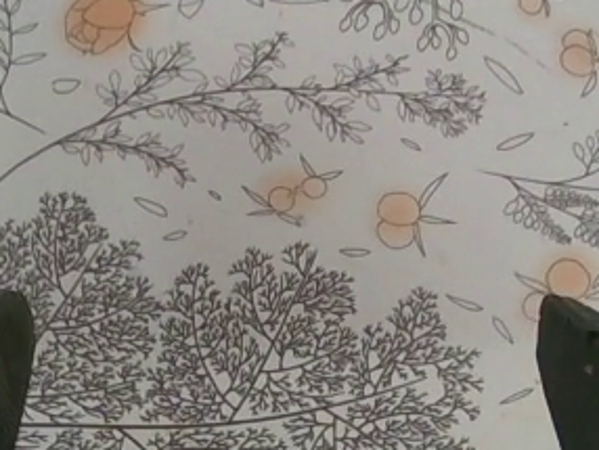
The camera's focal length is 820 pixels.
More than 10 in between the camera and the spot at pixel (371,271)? No
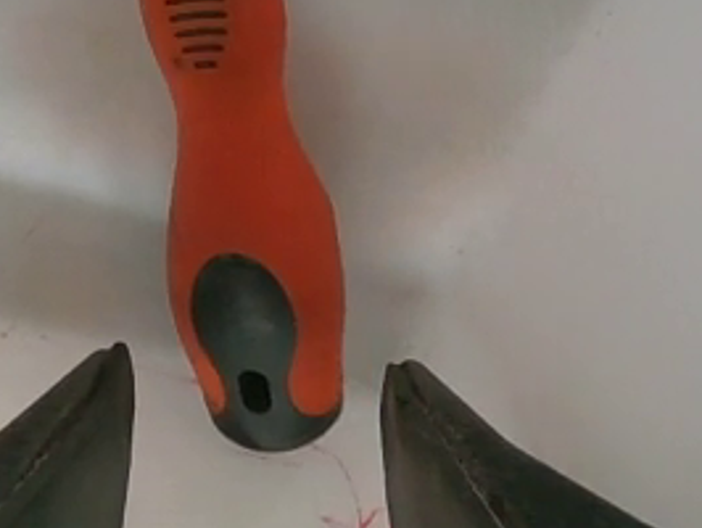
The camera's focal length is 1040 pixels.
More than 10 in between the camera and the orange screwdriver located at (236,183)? No
